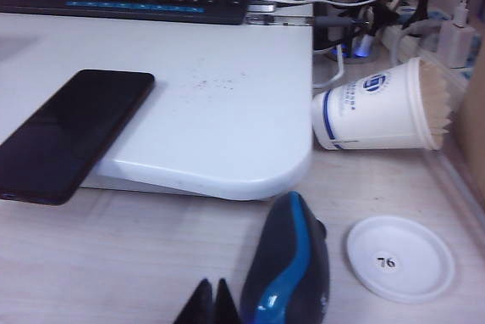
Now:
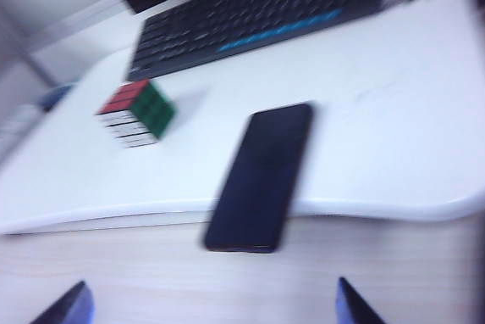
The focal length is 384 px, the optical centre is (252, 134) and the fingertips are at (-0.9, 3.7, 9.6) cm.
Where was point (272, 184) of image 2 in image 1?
[82, 138]
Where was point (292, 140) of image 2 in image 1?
[121, 101]
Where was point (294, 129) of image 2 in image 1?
[127, 91]
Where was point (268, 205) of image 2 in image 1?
[71, 157]
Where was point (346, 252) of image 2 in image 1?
[148, 230]
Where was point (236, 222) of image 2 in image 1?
[21, 167]
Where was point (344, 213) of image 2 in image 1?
[153, 182]
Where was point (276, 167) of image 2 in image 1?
[93, 122]
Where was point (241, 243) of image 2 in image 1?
[17, 190]
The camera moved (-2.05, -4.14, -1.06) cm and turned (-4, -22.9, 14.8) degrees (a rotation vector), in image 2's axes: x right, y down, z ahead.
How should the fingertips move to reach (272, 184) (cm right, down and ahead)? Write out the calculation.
In image 1: (82, 138)
Lens distortion: small
Without the rotation = (82, 138) rotated by (4, 22.9, -14.8) degrees = (247, 133)
Parallax in y = 133 − 184 = -51 px
Pixels from centre = 133 − 134 = -1 px
Depth = (focal length × move down − pixels from centre × move ahead) ÷ parallax = (384 × (-4.14) − (-1) × (-1.06)) ÷ (-51) = (-1589.76 − 1.06) ÷ (-51) = -1590.82 ÷ (-51) = 31.2 cm
Right of the camera = (x − centre x) × depth ÷ focal length = (272 − 252) × 31.2 ÷ 384 = 1.6 cm
Down from the camera = (y − centre y) × depth ÷ focal length = (184 − 134) × 31.2 ÷ 384 = 4.1 cm
Offset = (right, down, depth) − fingertips = (1.6, 4.1, 31.2) − (-0.9, 3.7, 9.6) = (2.5, 0.4, 21.6) cm
If I closed now, would that point be between the fingertips? no
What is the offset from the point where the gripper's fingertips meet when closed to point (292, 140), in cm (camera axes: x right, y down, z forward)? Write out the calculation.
In image 1: (121, 101)
Lens distortion: small
Without the rotation = (121, 101) rotated by (4, 22.9, -14.8) degrees = (270, 90)
Parallax in y = 90 − 140 = -50 px
Pixels from centre = 90 − 134 = -44 px
Depth = (focal length × move down − pixels from centre × move ahead) ÷ parallax = (384 × (-4.14) − (-44) × (-1.06)) ÷ (-50) = (-1589.76 − 46.64) ÷ (-50) = -1636.4 ÷ (-50) = 32.7 cm
Right of the camera = (x − centre x) × depth ÷ focal length = (292 − 252) × 32.7 ÷ 384 = 3.4 cm
Down from the camera = (y − centre y) × depth ÷ focal length = (140 − 134) × 32.7 ÷ 384 = 0.5 cm
Offset = (right, down, depth) − fingertips = (3.4, 0.5, 32.7) − (-0.9, 3.7, 9.6) = (4.3, -3.2, 23.1) cm
If I closed now, would that point be between the fingertips? no
